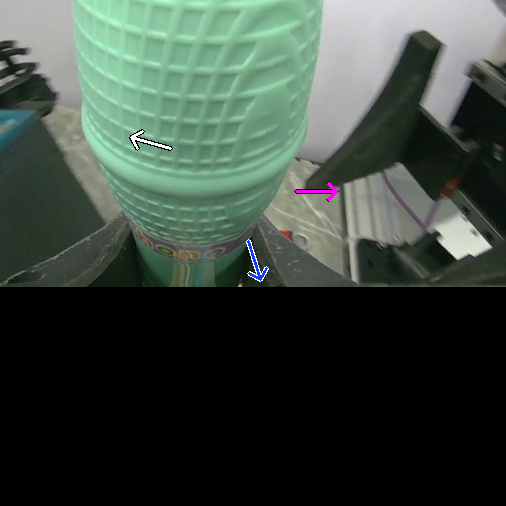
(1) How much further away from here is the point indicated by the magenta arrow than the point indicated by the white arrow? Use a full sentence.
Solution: The distance from the camera to the point indicated by the magenta arrow exceeds that to the point indicated by the white arrow by 619 mm.
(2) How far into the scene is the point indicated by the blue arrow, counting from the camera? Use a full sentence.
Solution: Looking through the camera, the point indicated by the blue arrow is about 85 mm away.
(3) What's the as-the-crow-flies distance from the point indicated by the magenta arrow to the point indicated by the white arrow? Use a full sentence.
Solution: distance from the point indicated by the magenta arrow to the point indicated by the white arrow is roughly 646 mm
